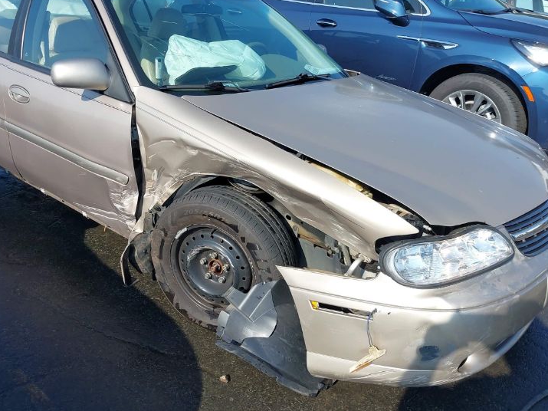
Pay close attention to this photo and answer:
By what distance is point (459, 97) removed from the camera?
4.98 metres

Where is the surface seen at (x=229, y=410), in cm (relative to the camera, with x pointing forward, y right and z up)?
(234, -19, -89)

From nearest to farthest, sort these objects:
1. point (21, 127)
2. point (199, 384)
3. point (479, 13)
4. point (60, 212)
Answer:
point (199, 384), point (21, 127), point (60, 212), point (479, 13)

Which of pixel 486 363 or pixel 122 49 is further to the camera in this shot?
pixel 122 49

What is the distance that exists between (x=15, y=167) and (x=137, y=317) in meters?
1.46

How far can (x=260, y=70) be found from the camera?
313cm

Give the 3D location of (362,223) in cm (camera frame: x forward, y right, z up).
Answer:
(205, 34, -7)

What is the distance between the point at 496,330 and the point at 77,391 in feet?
5.90

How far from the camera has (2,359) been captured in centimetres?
257

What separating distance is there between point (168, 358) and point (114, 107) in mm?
1292

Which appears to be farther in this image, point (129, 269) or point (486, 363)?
point (129, 269)

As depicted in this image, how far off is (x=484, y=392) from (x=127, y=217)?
1982 mm

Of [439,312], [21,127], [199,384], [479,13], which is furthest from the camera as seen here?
[479,13]

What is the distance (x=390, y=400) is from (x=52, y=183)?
7.58 ft

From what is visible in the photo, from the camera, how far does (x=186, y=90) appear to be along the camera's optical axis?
2.72 meters

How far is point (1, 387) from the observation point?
2.40m

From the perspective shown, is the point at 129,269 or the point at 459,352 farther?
the point at 129,269

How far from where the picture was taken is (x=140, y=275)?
3.29 m

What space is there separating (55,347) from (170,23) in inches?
74.7

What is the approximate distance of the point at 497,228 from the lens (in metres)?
2.14

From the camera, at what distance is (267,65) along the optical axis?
3198 millimetres

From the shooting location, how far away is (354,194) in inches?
82.7

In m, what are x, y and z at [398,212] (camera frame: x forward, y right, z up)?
(2.10, 0.49, -0.03)
